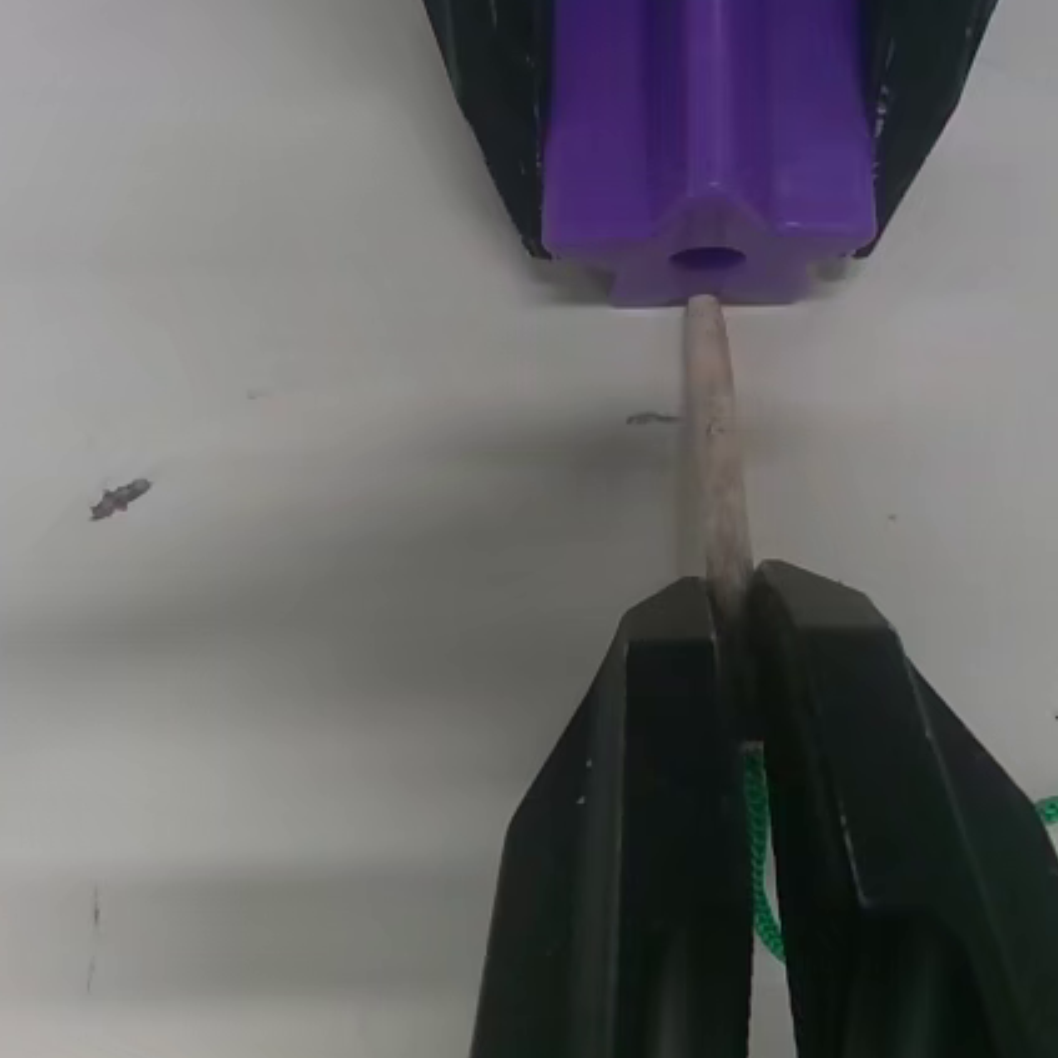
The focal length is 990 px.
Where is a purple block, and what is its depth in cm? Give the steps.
Location: (709, 140)
Opposite edges: (550, 112), (867, 112)
Size in pixels = 867 − 550 = 317 px
True size ≈ 3.2 cm
Depth = focal length × true size ÷ size in pixels = 990 × 3.2 ÷ 317 = 10.0 cm
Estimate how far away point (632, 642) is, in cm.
7.9
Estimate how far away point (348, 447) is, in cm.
11.6
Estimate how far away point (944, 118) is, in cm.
9.8
